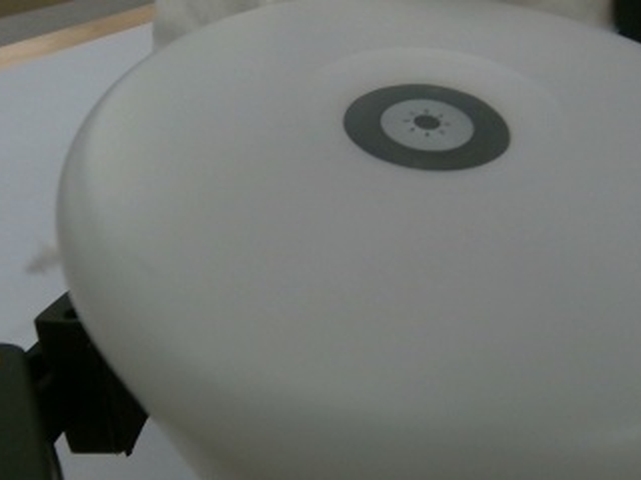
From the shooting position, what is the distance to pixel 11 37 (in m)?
1.333

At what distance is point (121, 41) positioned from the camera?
35.2cm

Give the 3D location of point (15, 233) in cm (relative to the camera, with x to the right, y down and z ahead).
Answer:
(-14.4, -0.3, 20.9)

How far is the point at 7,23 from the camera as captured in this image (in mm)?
1305

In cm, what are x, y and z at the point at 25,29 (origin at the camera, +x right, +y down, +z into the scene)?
(-89.8, -64.4, 135.4)

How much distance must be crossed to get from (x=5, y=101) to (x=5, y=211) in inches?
4.58

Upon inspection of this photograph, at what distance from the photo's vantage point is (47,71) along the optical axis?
1.047ft

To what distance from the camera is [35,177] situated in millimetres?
238

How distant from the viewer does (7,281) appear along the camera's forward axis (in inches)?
7.51

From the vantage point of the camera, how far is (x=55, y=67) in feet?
1.062

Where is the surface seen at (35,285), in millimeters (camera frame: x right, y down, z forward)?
(-121, 19, 189)

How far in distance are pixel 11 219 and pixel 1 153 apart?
62 mm

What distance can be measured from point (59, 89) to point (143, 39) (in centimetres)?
8.6

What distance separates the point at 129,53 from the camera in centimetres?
33.7

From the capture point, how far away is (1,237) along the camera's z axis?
20.8 centimetres
